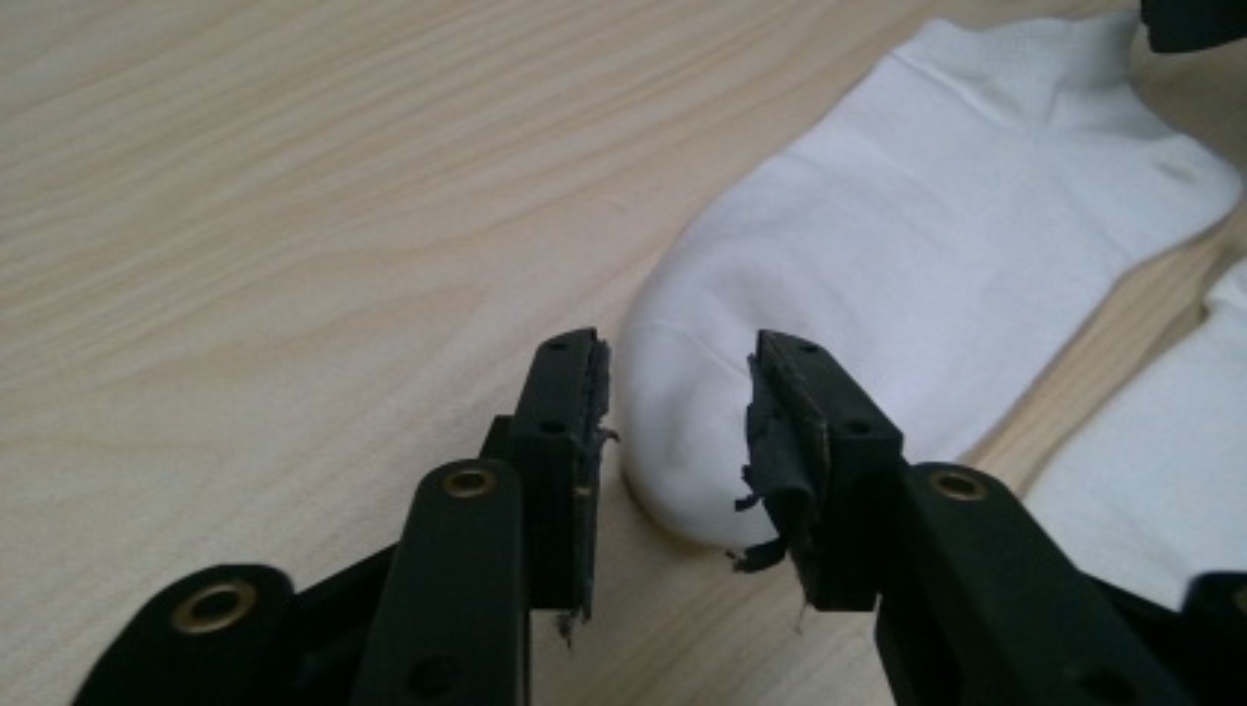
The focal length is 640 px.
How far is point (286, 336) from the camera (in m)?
0.129
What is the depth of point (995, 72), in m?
0.182
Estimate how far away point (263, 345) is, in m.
0.127
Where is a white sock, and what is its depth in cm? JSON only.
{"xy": [927, 239], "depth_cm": 15.0}
